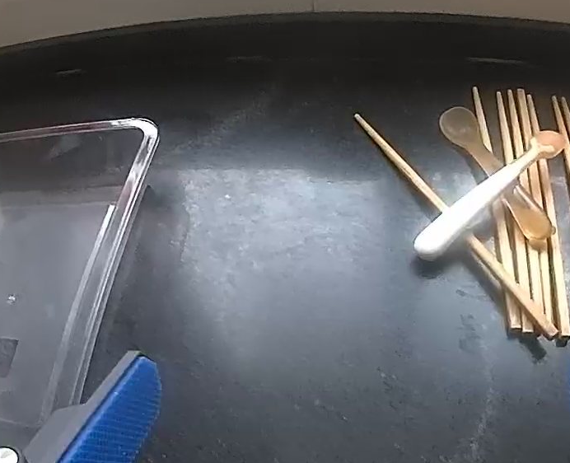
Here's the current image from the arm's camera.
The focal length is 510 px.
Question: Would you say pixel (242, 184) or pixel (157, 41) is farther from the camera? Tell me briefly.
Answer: I think pixel (157, 41).

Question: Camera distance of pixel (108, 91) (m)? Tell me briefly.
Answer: The depth is 0.490 m.

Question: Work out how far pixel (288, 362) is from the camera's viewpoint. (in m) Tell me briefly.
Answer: 0.275 m or so.

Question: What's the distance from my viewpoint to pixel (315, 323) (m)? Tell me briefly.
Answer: I'd say 0.289 m.

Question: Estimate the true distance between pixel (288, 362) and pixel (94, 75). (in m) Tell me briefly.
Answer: Approximately 0.406 m.

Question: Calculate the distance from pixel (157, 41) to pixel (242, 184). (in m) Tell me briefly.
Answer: Somewhere around 0.234 m.

